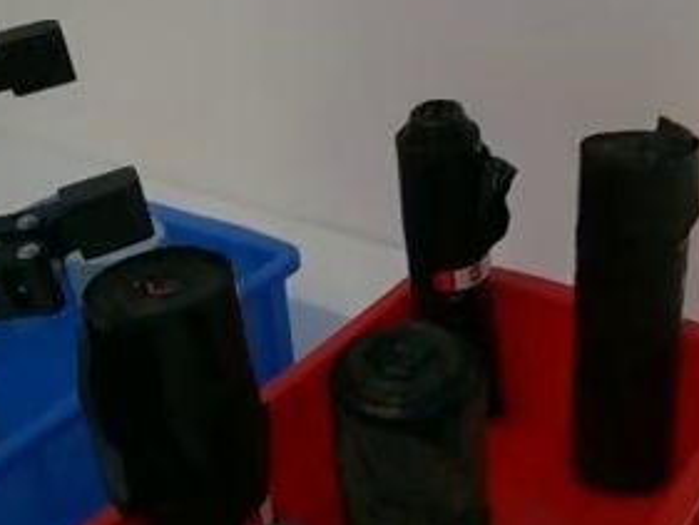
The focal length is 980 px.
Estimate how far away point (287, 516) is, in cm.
41.4
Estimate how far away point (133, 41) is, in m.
0.698
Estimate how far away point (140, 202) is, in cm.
23.5
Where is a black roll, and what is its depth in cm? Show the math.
Location: (638, 175)
Opposite edges: (574, 303), (683, 307)
Span in pixels = sqrt((683 - 574)**2 + (307 - 303)**2) = 109 px
True span ~ 4.4 cm
Distance = focal length * true span / span in pixels = 980 * 4.4 / 109 = 39.6 cm
